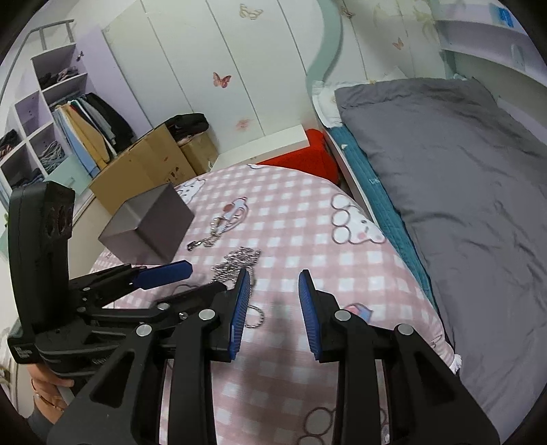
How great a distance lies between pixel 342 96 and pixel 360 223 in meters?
1.05

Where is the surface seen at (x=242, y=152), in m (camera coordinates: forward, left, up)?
(1.299, 0.196, 0.452)

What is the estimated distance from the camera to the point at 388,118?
71.9cm

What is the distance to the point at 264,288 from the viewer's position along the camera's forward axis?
0.583ft

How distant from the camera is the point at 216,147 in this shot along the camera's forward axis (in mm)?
1435

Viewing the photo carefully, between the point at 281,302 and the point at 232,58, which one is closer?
the point at 281,302

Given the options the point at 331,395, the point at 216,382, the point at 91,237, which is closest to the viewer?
the point at 331,395

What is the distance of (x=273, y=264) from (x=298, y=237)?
3.7cm

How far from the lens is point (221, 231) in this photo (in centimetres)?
25.6

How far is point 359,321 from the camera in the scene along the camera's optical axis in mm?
73

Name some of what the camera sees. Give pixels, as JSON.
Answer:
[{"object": "tangled chain", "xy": [239, 258]}]

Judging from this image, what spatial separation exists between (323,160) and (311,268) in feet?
3.47

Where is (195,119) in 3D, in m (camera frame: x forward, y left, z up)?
(1.110, 0.474, 0.622)

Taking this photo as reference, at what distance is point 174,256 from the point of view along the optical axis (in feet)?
0.84

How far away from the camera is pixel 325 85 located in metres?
1.10

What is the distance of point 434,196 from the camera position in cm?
41.2

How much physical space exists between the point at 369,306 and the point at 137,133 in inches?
65.92

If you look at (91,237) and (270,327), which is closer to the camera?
(270,327)
